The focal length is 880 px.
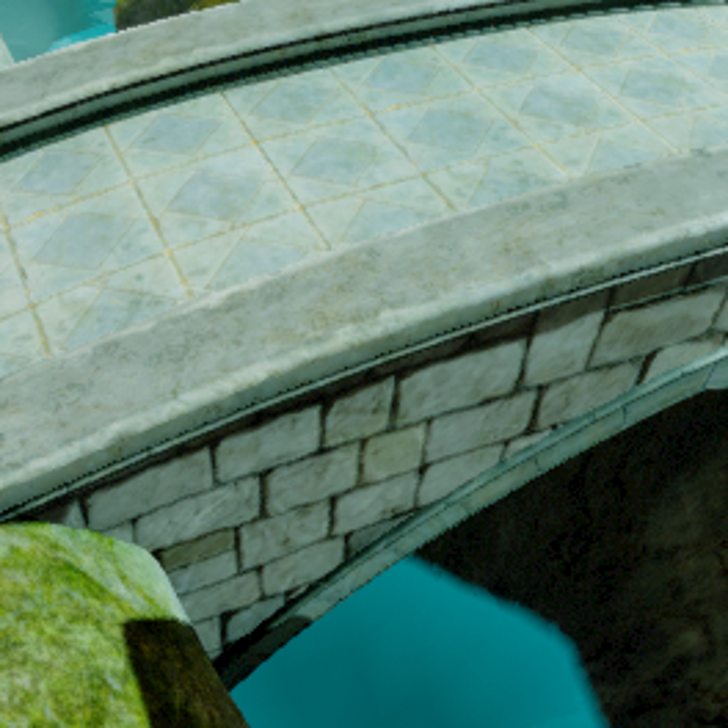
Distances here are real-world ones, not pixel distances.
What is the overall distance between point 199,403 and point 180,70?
3268 millimetres

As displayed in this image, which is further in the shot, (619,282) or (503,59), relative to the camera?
(503,59)

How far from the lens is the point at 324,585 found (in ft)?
20.8

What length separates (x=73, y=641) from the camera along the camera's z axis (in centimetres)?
417

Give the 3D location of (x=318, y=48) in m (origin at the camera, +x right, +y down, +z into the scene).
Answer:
(-0.36, -2.39, 7.01)

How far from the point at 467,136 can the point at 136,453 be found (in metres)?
3.47

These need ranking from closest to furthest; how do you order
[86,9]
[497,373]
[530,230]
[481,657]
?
[530,230] → [497,373] → [481,657] → [86,9]

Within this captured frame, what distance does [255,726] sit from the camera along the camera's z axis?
42.1ft

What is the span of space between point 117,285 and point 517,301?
2445mm

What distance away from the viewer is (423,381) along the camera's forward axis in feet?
17.5

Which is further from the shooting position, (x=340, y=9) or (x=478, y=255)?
(x=340, y=9)

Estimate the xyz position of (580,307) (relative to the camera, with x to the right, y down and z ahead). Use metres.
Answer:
(1.33, -0.33, 5.53)

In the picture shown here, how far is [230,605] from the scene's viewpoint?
608 cm

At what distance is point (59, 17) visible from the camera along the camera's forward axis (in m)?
40.6

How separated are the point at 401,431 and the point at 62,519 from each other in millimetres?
2112

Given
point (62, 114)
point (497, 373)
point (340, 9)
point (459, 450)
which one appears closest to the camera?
point (497, 373)

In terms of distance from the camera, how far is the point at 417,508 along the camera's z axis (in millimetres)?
6318

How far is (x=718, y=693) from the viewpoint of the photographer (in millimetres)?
10699

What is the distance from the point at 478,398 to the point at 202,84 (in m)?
3.25

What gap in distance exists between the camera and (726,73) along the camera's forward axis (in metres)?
7.50

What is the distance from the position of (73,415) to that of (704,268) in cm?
402

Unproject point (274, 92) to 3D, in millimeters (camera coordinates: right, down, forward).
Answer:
(-696, -2048, 6940)

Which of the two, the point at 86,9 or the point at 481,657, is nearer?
the point at 481,657
